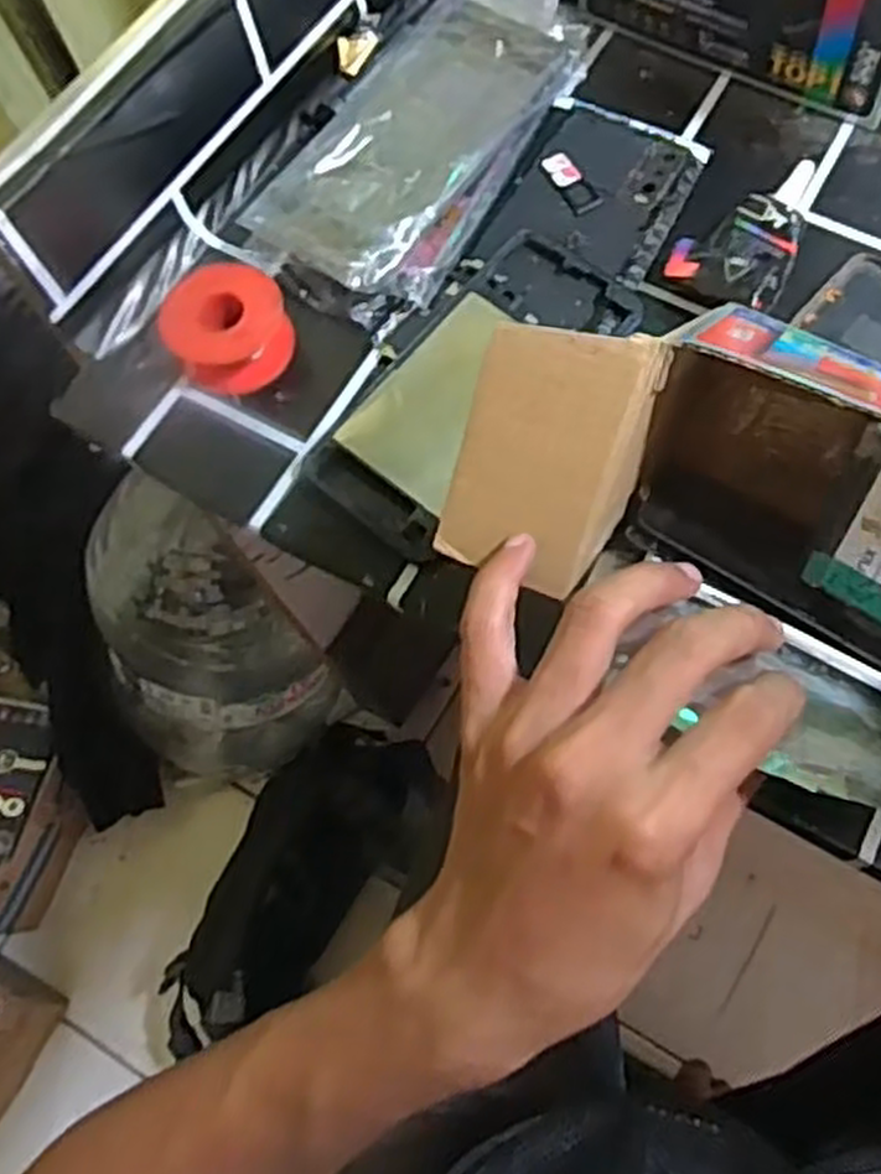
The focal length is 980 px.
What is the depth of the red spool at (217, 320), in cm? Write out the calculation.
Opposite edges: (154, 328), (294, 328)
Physical size ≈ 6.3 cm
Apparent size = 294 - 154 = 140 px
Depth = focal length × physical size / apparent size = 980 × 6.3 / 140 = 44.1 cm
